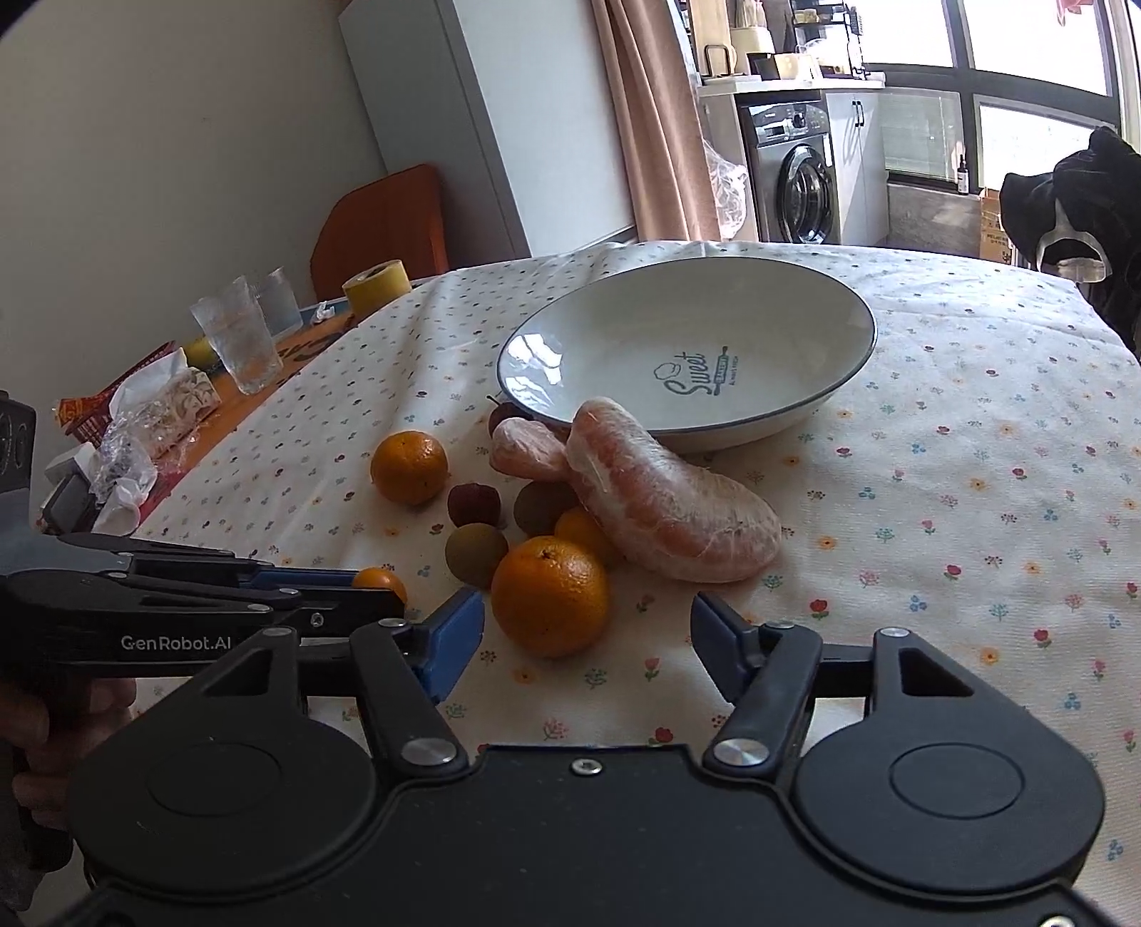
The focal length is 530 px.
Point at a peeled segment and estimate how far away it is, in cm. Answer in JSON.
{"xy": [679, 519], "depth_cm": 18.0}
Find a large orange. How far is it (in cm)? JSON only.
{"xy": [548, 587], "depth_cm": 16.9}
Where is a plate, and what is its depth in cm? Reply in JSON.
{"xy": [719, 352], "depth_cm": 31.0}
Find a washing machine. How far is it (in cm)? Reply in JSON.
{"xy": [786, 136], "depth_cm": 142.9}
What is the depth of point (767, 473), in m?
0.229
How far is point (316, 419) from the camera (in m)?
0.388
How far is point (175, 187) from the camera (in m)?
0.864
